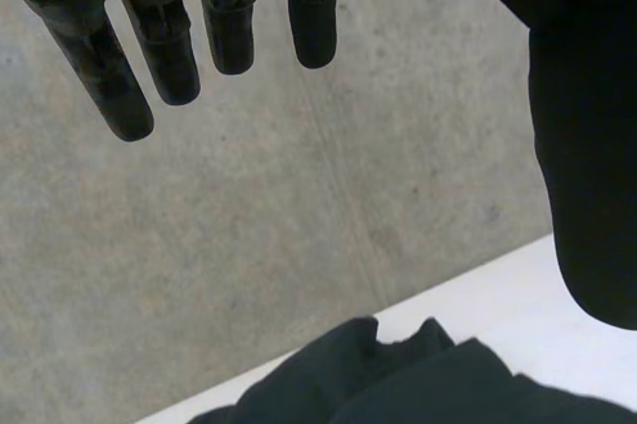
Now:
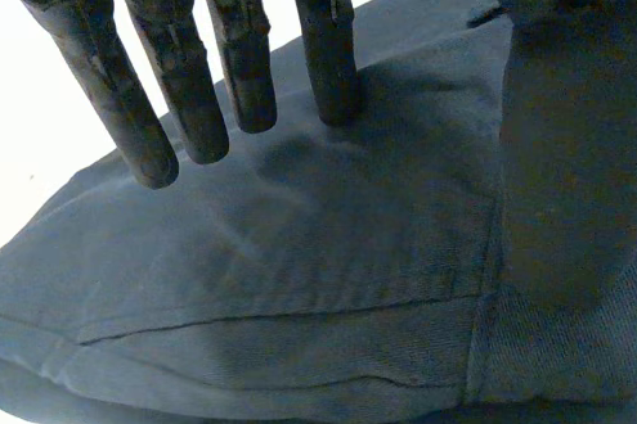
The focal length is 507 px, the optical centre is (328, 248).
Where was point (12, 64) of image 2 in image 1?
[252, 216]
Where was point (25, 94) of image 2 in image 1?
[252, 240]
